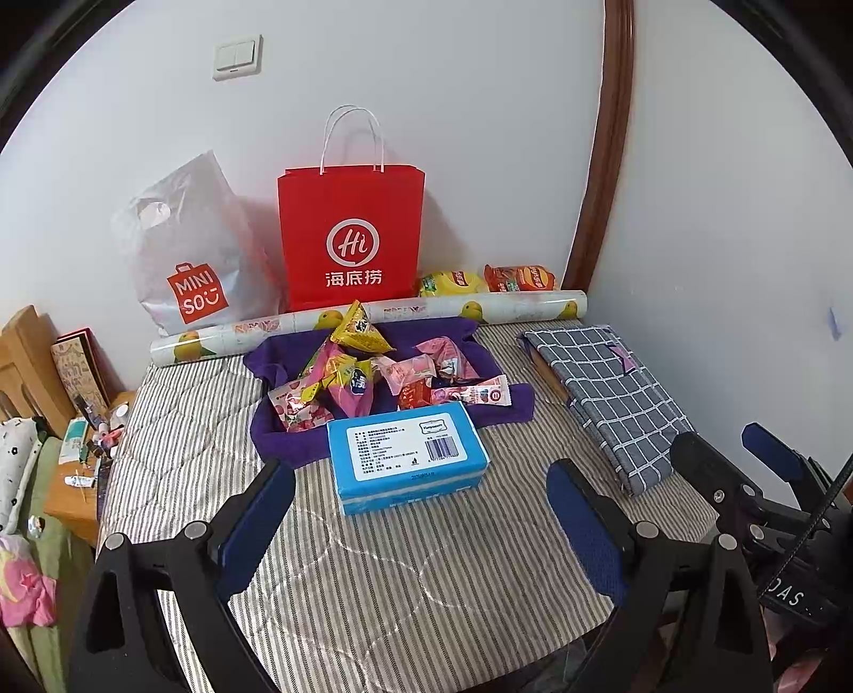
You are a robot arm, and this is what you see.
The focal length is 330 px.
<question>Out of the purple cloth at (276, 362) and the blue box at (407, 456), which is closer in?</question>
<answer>From the camera's viewpoint, the closer of the purple cloth at (276, 362) and the blue box at (407, 456) is the blue box.</answer>
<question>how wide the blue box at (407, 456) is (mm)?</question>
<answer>A grasp on the blue box at (407, 456) requires a jaw opening of about 99mm.</answer>
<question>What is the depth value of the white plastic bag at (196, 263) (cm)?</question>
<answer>Seen from the camera, the white plastic bag at (196, 263) lies at a depth of 39.0cm.</answer>
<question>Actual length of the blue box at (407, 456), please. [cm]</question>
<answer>In the real world, the longest dimension of the blue box at (407, 456) is about 15.6cm.</answer>
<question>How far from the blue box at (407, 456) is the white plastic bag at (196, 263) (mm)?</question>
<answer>The direct distance between the white plastic bag at (196, 263) and the blue box at (407, 456) works out to 412mm.</answer>
